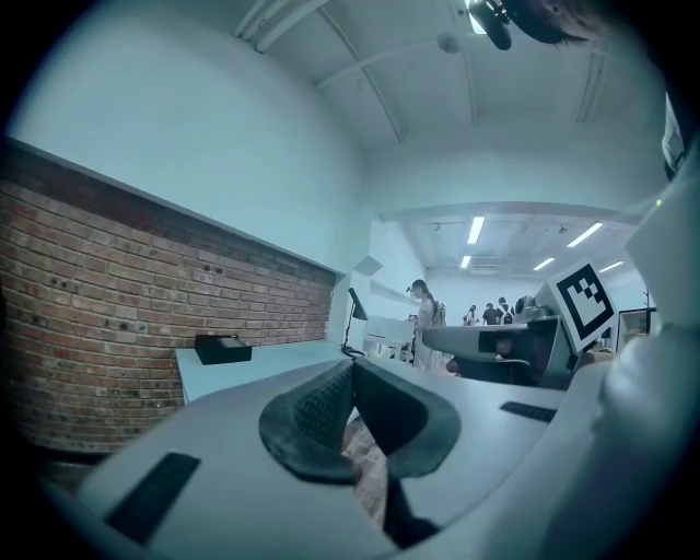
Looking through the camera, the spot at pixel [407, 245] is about 376 centimetres away.
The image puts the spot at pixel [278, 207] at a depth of 95 centimetres.
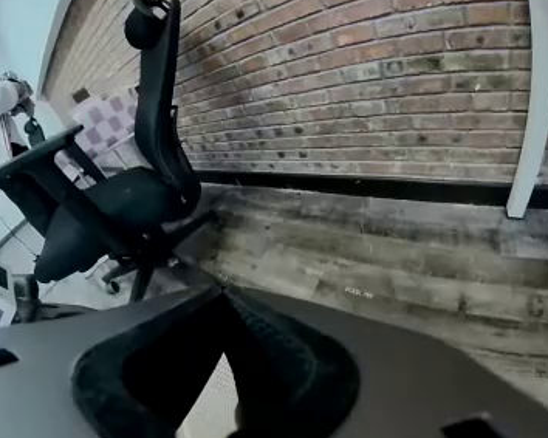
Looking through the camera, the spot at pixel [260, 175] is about 118 centimetres away.
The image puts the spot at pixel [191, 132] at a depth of 117 centimetres.
